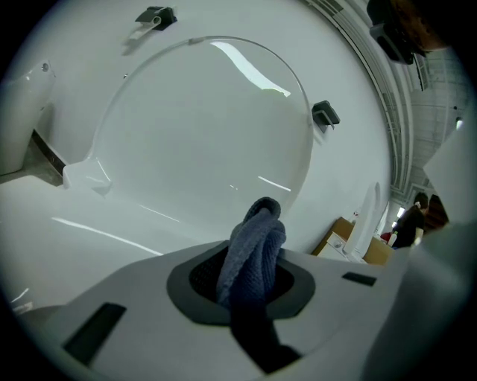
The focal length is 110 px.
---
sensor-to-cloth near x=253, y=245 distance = 7.1 cm
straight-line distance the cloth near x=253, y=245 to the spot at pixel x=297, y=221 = 77.5 cm
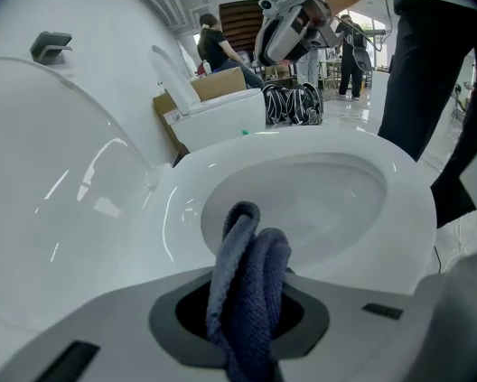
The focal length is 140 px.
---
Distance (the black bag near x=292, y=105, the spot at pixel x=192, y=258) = 150.3 cm
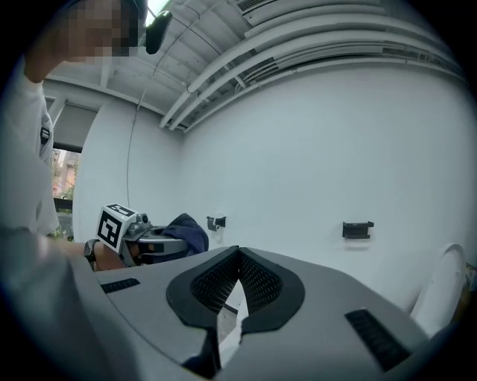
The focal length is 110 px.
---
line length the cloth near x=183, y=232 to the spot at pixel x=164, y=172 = 184.0 cm
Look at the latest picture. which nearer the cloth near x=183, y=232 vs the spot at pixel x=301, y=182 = the cloth near x=183, y=232
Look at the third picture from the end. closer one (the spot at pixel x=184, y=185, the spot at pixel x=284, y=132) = the spot at pixel x=184, y=185
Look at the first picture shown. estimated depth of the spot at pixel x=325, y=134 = 57.5 cm
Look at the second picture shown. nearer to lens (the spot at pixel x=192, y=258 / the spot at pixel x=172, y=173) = the spot at pixel x=192, y=258
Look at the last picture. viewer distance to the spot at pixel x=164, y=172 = 159.8 cm
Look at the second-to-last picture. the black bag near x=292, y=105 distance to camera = 117.8 cm
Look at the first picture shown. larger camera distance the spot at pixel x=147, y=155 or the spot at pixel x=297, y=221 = the spot at pixel x=297, y=221
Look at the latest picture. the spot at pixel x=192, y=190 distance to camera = 146.8 cm
